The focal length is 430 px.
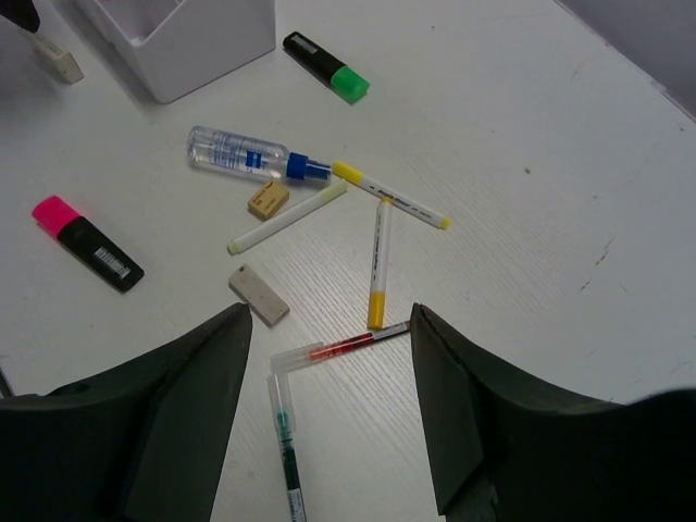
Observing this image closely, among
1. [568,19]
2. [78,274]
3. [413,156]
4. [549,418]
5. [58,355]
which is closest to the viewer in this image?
[549,418]

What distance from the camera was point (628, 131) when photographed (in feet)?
1.530

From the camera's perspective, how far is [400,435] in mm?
331

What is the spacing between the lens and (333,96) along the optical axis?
44.2 centimetres

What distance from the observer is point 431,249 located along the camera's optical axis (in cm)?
39.0

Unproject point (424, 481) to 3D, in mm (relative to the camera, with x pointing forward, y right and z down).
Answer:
(321, 58, 162)

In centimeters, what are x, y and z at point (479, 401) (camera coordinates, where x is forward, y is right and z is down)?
(7.6, 2.4, 2.4)

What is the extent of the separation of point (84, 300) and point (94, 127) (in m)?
0.173

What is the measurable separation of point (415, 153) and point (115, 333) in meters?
0.316

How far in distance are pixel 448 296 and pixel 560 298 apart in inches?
4.16

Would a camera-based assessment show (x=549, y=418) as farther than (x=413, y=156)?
No

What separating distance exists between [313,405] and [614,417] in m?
0.310

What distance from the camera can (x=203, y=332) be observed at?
0.116 m

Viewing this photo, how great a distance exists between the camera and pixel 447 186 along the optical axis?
41.6 cm

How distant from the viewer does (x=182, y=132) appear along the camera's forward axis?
409 mm

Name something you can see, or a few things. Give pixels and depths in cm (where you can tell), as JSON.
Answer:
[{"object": "red-inked pen", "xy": [343, 348], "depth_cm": 34.3}, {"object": "green-inked pen", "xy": [285, 435], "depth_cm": 31.7}, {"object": "pale eraser", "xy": [259, 295], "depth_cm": 35.0}, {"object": "clear blue-capped tube", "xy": [234, 150]}]

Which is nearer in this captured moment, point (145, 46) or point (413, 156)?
point (145, 46)

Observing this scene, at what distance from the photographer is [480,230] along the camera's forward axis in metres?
0.403
